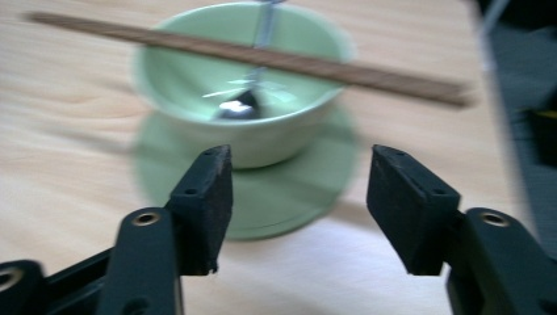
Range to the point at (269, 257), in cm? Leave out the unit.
15.8

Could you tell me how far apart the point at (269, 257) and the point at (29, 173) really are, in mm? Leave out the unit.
173

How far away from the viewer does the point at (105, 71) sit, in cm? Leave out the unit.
26.5

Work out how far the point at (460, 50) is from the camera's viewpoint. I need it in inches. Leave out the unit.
11.7

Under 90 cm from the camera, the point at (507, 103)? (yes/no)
No

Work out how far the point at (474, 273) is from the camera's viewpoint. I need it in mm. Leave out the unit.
60

